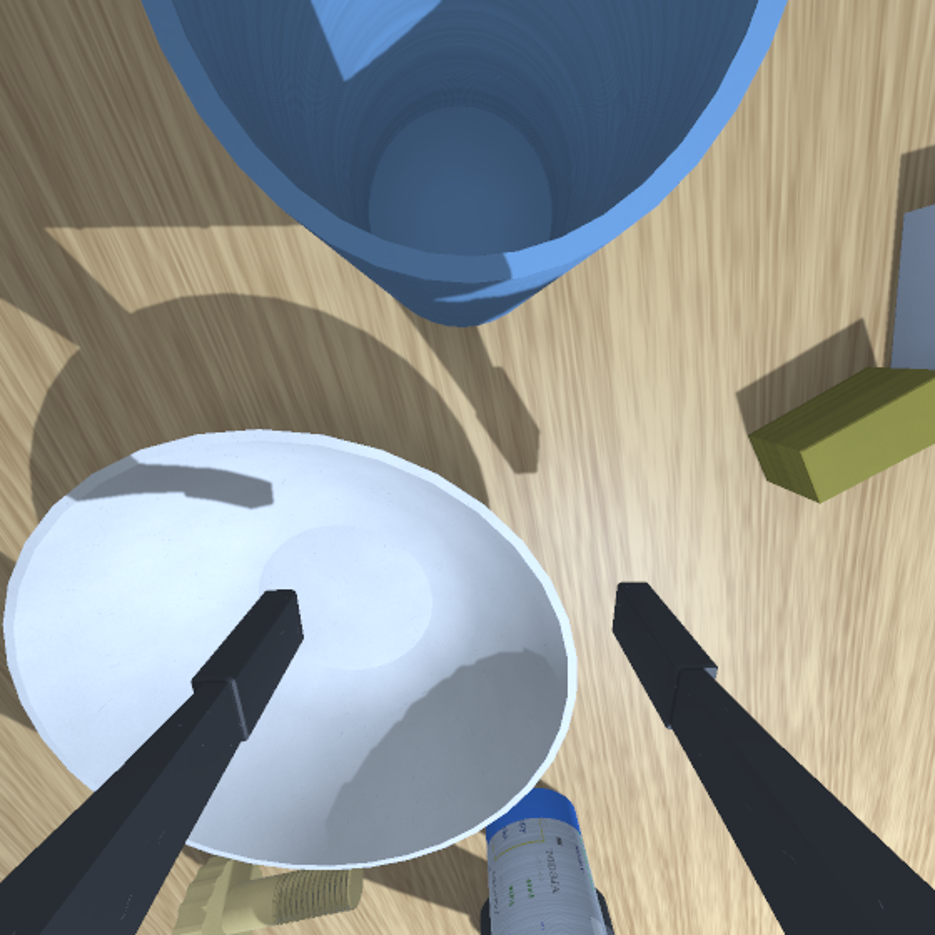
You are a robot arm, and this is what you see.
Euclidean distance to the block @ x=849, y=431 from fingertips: 15.0 centimetres
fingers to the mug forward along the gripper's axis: 4.7 centimetres
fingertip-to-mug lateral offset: 0.3 centimetres right
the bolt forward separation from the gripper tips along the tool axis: 3.1 centimetres
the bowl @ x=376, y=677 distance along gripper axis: 5.1 centimetres
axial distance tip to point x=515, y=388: 5.3 centimetres
